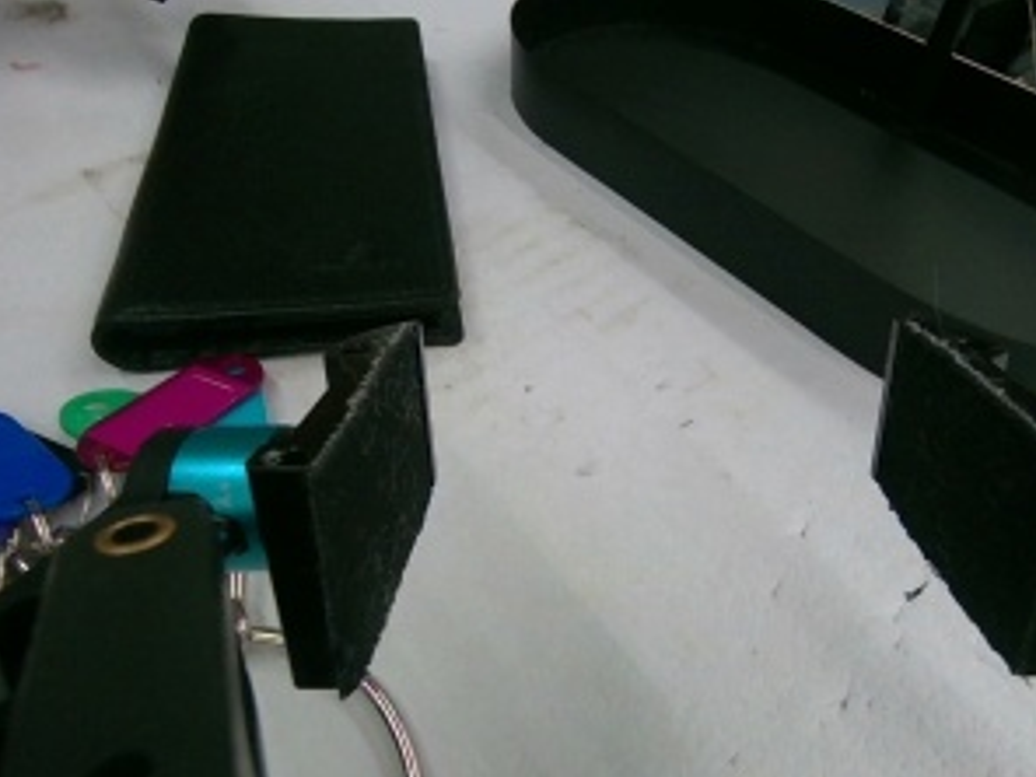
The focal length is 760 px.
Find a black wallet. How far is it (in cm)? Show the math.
Location: (288, 250)
Endpoints: (139, 196), (439, 170)
Span in pixels = √((439 − 139)² + (196 − 170)²) = 301 px
True span ≈ 9.1 cm
Depth = focal length × true span / span in pixels = 760 × 9.1 / 301 = 23.0 cm
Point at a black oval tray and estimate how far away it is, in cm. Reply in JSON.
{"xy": [890, 187], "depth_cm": 29.9}
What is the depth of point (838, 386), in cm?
22.2
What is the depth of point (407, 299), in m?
0.208
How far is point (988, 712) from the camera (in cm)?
16.1
